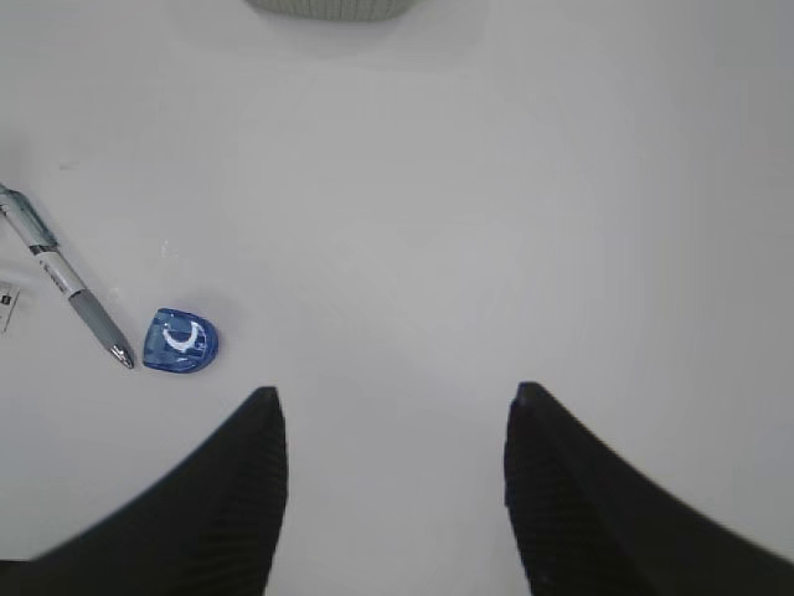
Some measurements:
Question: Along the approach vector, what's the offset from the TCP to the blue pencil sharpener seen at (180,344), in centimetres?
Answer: 21.4

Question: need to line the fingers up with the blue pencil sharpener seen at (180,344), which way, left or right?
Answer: left

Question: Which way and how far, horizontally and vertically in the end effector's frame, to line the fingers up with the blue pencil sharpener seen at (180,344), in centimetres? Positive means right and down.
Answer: (-12.2, 11.3)

